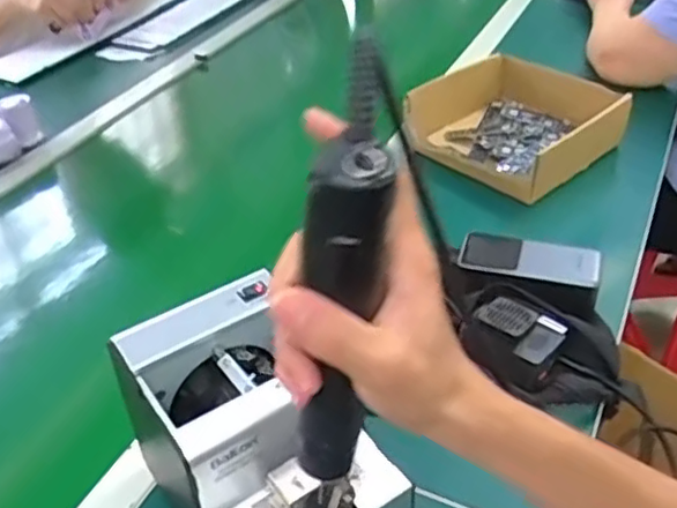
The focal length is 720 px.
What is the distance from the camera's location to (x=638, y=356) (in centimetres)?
118.8

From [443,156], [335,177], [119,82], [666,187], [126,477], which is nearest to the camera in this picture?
[335,177]

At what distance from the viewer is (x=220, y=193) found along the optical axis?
6.617 ft

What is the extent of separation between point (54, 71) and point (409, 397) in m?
1.24

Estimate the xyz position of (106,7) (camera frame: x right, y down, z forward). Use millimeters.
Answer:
(-454, -483, 1419)

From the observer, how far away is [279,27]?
5.673 feet

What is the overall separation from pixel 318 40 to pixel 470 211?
1020 mm

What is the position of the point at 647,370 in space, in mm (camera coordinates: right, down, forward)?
(502, 189, 1175)

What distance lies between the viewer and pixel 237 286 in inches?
20.62

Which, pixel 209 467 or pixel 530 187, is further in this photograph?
pixel 530 187

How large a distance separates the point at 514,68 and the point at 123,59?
729 mm

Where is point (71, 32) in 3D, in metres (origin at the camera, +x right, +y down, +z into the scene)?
(-0.513, -0.424, 1.388)

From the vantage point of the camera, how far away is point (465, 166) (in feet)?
3.04

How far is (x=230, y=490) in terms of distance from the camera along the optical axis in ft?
1.51

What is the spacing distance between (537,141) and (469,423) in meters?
0.70

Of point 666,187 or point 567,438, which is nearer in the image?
point 567,438

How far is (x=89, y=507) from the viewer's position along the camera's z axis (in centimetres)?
57.5

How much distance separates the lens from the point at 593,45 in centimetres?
121.0

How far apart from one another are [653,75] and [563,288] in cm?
61.0

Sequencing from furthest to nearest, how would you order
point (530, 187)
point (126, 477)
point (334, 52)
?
point (334, 52) > point (530, 187) > point (126, 477)

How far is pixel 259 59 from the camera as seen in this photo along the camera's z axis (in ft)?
5.86

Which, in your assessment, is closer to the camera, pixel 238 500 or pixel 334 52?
pixel 238 500

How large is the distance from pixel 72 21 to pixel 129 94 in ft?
0.54
